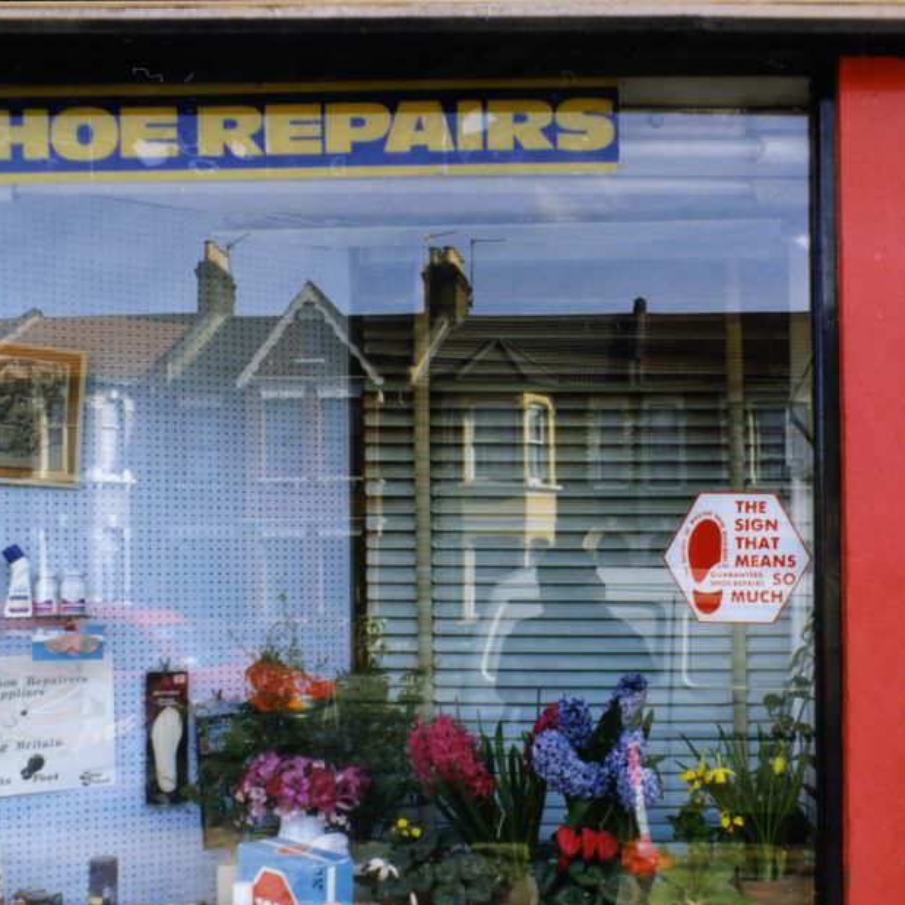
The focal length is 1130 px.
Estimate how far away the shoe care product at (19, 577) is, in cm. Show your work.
Opposite edges: (16, 543), (17, 619)
Physical span ≈ 24.5 cm
Span in the image = sqrt((17 - 16)^2 + (619 - 543)^2) = 76 px
Distance = focal length * physical span / span in the image = 1130 * 24.5 / 76 = 364.3 cm
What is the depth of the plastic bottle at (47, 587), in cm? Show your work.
Opposite edges: (45, 563), (44, 618)
Physical span ≈ 17.6 cm
Span in the image = sqrt((45 - 44)^2 + (618 - 563)^2) = 55 px
Distance = focal length * physical span / span in the image = 1130 * 17.6 / 55 = 361.6 cm
